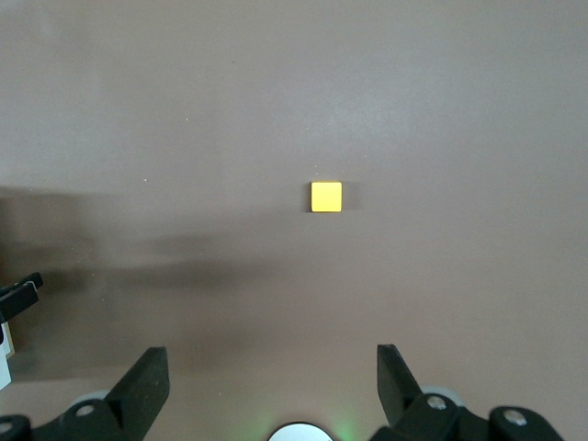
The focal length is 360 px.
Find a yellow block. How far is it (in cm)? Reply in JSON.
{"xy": [325, 192], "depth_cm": 62.1}
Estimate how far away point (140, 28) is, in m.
0.616
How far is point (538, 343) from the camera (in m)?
0.695
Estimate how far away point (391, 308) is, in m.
0.692
